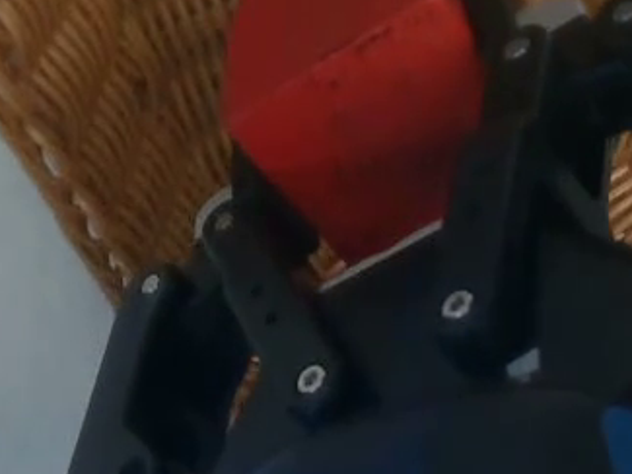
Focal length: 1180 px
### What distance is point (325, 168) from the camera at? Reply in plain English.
202 millimetres.

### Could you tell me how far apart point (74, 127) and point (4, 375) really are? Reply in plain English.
roughly 163 millimetres

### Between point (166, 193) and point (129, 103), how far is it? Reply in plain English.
Somewhere around 32 millimetres.

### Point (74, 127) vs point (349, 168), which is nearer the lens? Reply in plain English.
The nearer one is point (349, 168).

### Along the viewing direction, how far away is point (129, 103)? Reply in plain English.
Somewhere near 348 millimetres.

